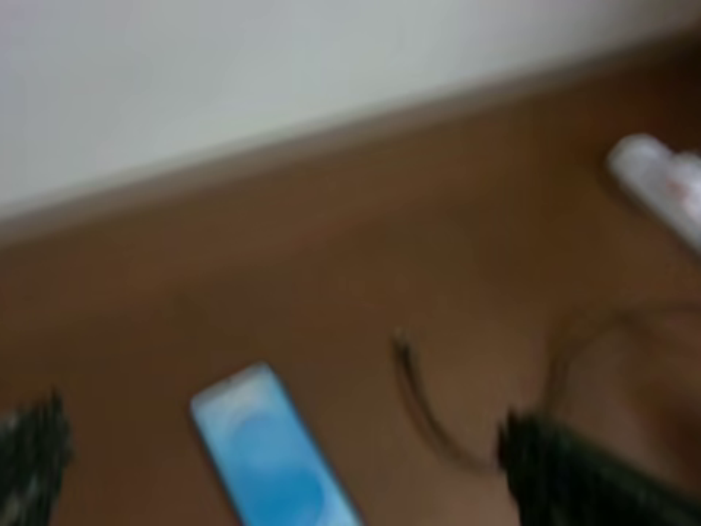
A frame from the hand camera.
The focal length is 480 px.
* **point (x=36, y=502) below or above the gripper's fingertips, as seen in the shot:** below
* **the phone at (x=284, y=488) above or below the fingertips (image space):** below
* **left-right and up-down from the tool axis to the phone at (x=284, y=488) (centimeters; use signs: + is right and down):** -1, 25
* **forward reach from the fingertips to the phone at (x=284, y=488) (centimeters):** 18
